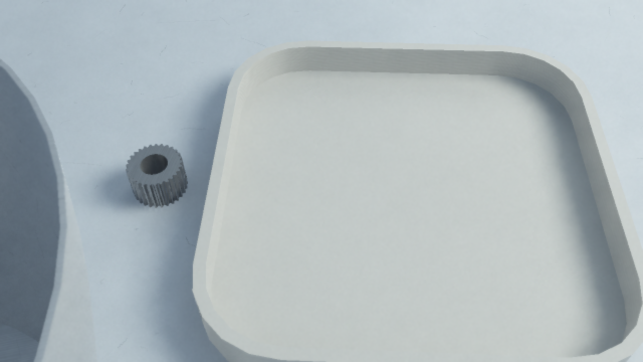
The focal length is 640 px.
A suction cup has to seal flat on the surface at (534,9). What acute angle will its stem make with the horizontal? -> 90 deg
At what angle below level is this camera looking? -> 50 deg
